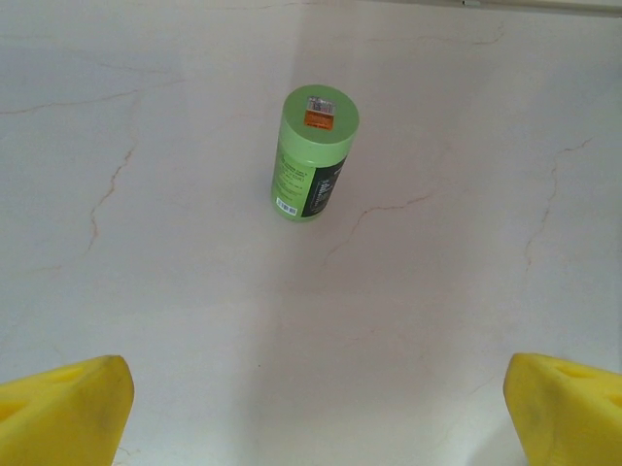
> The green bottle at (313, 155) — how wide is it in reality? Roughly is fine. Tell me briefly.
4 cm wide.
> Tell me which of the pale table at (466, 194) and the green bottle at (313, 155) is more distant from the lens. Tell me briefly.
The pale table, I'd say.
